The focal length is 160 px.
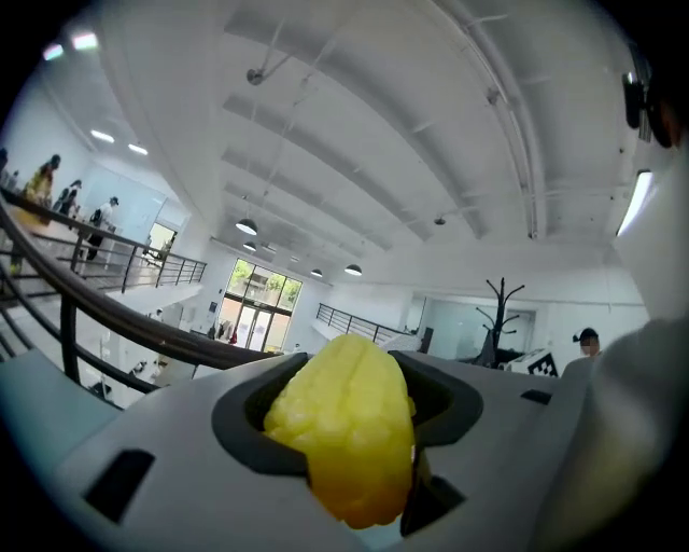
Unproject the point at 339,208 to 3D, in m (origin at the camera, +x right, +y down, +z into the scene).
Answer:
(-0.194, -1.838, 4.361)

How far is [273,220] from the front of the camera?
17.701 ft

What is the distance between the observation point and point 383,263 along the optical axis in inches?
226.15

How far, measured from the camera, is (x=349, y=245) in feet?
20.082

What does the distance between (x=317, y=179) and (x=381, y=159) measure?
5.286 ft

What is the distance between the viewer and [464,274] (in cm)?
352.9

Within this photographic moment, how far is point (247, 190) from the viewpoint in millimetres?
4126

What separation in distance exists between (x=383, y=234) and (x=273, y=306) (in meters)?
5.517

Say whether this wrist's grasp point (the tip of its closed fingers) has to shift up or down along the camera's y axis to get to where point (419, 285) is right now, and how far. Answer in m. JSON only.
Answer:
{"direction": "down", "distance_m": 0.260}

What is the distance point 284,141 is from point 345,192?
1.700m

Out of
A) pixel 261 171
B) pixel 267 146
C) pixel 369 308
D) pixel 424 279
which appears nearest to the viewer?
pixel 267 146

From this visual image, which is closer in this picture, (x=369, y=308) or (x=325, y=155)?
(x=325, y=155)

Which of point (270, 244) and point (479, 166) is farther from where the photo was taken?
point (270, 244)

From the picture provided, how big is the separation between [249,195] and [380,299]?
17.829 ft

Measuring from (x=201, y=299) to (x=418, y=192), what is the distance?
830.8 centimetres

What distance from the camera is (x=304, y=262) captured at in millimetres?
7249

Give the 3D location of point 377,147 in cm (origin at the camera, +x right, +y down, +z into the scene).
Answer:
(50.1, -207.5, 223.8)

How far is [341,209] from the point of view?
436.3cm

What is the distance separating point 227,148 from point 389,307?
6.287 meters

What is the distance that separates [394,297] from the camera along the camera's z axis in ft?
16.885

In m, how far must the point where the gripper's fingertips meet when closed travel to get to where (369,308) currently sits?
5.763

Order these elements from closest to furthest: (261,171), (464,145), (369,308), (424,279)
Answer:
1. (464,145)
2. (261,171)
3. (424,279)
4. (369,308)

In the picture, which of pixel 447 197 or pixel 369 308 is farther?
pixel 369 308

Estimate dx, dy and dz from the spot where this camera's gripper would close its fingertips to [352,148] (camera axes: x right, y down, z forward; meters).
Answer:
(0.095, -2.229, 2.288)

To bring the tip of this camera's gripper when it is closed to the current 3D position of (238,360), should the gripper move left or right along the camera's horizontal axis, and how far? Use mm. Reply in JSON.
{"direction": "left", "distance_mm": 313}

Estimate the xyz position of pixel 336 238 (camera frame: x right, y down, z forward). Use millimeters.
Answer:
(-371, -1298, 5851)

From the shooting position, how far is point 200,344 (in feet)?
1.156
